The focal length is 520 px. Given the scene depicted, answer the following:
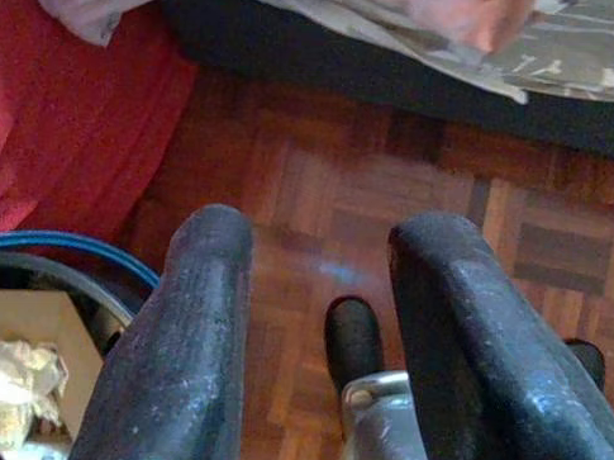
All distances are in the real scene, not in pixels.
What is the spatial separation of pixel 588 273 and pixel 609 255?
0.037m

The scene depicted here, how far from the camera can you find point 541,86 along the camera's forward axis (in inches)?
17.37

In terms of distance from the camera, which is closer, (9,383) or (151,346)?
(151,346)

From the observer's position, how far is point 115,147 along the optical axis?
19.34 inches

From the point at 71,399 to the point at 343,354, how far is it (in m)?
0.314

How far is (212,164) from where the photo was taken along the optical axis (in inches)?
26.67

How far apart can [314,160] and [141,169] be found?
0.229 m

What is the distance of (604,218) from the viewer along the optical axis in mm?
697

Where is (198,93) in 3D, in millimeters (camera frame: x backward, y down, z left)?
(-670, -183, 146)

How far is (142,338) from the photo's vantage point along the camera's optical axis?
0.207 ft

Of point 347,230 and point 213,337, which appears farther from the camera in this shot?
point 347,230

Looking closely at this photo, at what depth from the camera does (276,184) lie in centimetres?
68.1

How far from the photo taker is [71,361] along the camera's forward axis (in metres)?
0.474

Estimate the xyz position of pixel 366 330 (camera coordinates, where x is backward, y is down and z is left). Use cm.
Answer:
(-65.9, 12.6, -7.4)

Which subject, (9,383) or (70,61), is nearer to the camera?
(70,61)

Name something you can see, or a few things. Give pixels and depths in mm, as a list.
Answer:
- parquet floor (384, 195): 685 mm

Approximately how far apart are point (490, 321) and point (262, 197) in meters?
0.623

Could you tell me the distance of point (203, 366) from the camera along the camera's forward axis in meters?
0.059
